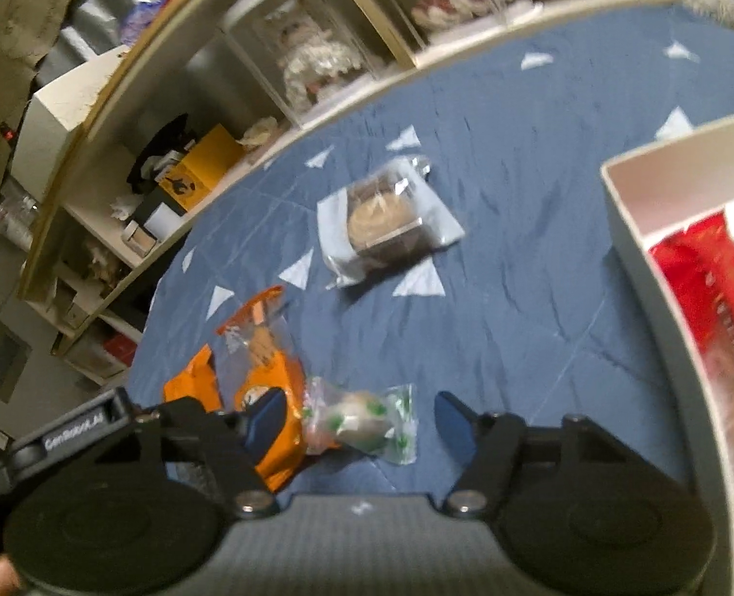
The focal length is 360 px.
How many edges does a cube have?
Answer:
A cube has twelve edges.
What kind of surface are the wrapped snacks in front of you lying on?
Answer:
They are lying on a cloth-like covering with a pattern of pale triangles.
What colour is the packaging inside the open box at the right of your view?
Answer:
Red.
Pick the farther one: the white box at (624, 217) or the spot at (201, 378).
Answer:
The spot at (201, 378)
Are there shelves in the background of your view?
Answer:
Yes, there are shelves with various items on them in the background.
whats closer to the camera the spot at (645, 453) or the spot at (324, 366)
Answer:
The spot at (645, 453)
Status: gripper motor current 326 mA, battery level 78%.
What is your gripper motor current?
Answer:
326 mA.
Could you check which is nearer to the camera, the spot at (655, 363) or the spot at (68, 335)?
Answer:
The spot at (655, 363)
